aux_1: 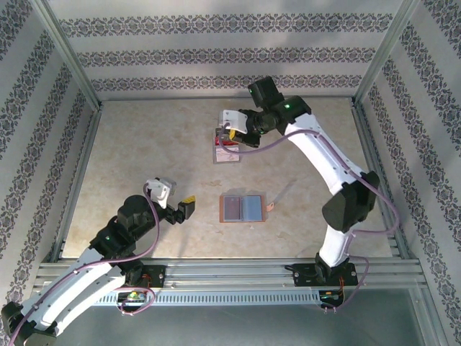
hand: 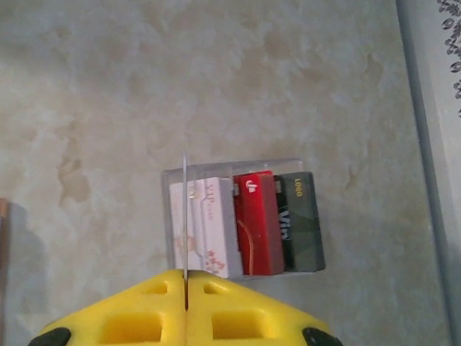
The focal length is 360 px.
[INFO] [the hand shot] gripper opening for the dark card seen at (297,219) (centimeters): 3.2
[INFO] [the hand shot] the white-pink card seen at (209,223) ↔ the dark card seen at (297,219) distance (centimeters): 7.7
